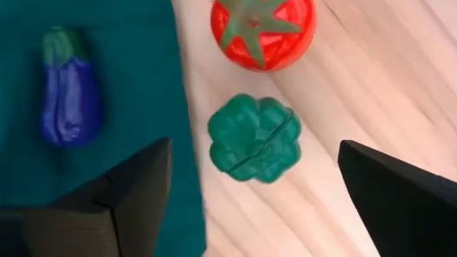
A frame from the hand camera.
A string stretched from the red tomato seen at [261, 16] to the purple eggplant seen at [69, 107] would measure 13 centimetres.
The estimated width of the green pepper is 4 centimetres.
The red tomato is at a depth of 13 centimetres.
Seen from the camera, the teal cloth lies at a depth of 18 centimetres.
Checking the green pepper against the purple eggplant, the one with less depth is the green pepper.
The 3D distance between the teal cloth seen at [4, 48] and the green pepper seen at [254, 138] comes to 17 centimetres.
